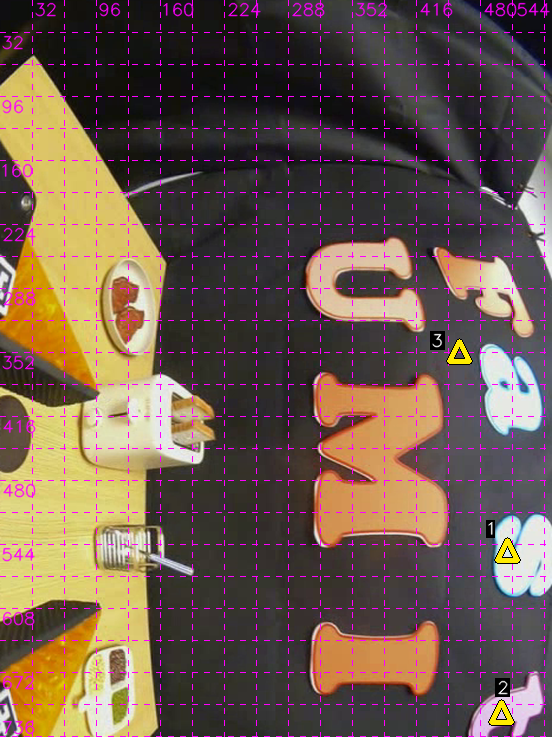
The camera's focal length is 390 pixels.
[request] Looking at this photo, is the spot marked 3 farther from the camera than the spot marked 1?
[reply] yes
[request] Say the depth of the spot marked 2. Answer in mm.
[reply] 459
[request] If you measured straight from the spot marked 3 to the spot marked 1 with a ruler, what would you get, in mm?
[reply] 459
